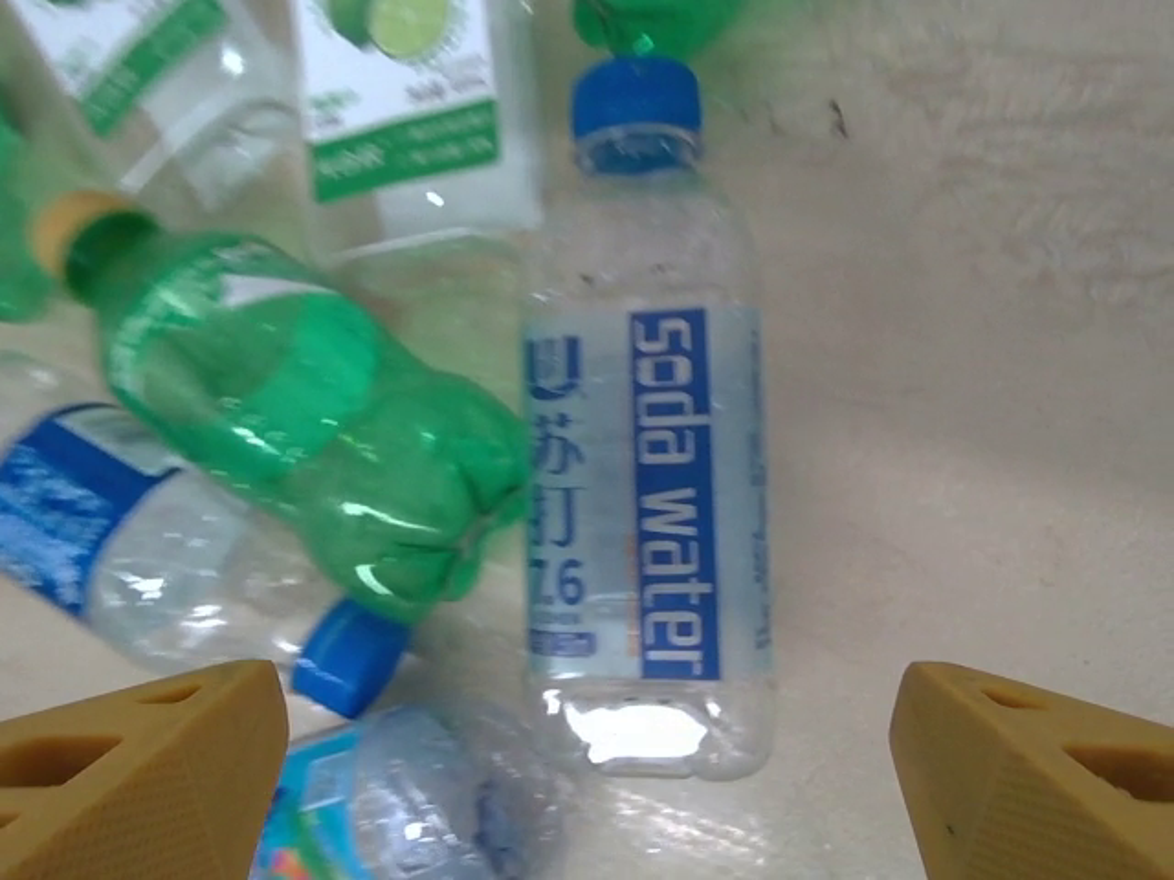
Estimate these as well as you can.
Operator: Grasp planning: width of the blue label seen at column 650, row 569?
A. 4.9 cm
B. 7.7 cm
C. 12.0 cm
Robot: A
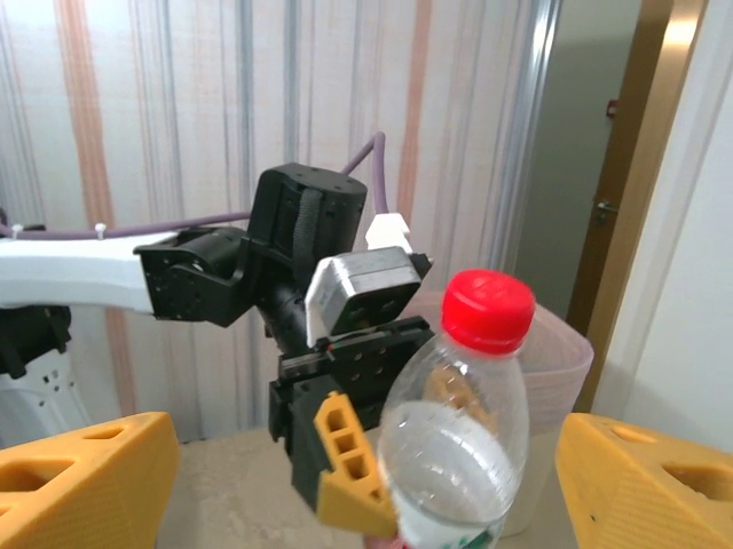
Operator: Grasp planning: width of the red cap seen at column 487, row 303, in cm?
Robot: 3.1 cm
